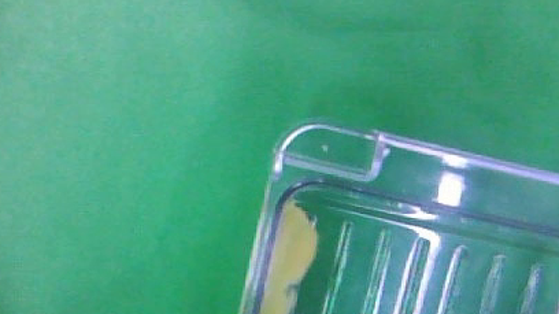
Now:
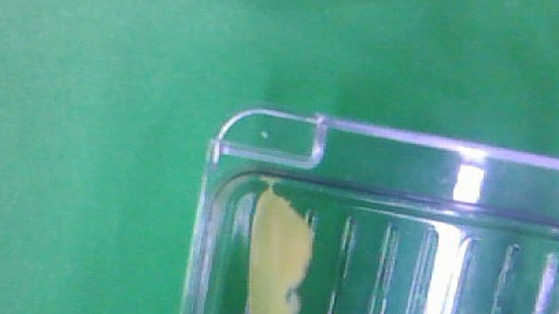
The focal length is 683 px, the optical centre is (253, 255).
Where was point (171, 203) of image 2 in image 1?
[215, 210]
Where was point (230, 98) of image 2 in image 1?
[276, 112]
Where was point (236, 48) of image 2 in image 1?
[284, 65]
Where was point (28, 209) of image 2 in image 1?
[77, 210]
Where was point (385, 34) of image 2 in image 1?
[424, 59]
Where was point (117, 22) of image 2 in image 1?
[172, 36]
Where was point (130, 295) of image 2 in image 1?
[171, 297]
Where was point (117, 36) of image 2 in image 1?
[172, 49]
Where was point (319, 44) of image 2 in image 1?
[362, 65]
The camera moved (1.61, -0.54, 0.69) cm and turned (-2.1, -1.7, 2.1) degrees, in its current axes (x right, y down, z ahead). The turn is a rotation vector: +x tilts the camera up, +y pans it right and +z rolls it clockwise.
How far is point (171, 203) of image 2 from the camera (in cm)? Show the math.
In image 1: (215, 210)
Lens distortion: small
Corrected for the turn = (215, 210) rotated by (2.1, 1.7, -2.1) degrees = (233, 186)
Parallax in x = 233 - 171 = 62 px
Pixels from centre = 233 - 253 = -20 px
Depth = (focal length * move right - pixels from centre * move ahead) / parallax = (683 * 1.61 - (-20) * 0.69) / 62 = (1099.63 - (-13.8)) / 62 = 1113.43 / 62 = 18.0 cm
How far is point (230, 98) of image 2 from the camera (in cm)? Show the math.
In image 1: (276, 112)
Lens distortion: small
Corrected for the turn = (276, 112) rotated by (2.1, 1.7, -2.1) degrees = (291, 84)
Parallax in x = 291 - 230 = 61 px
Pixels from centre = 291 - 253 = 38 px
Depth = (focal length * move right - pixels from centre * move ahead) / parallax = (683 * 1.61 - 38 * 0.69) / 61 = (1099.63 - 26.22) / 61 = 1073.41 / 61 = 17.6 cm
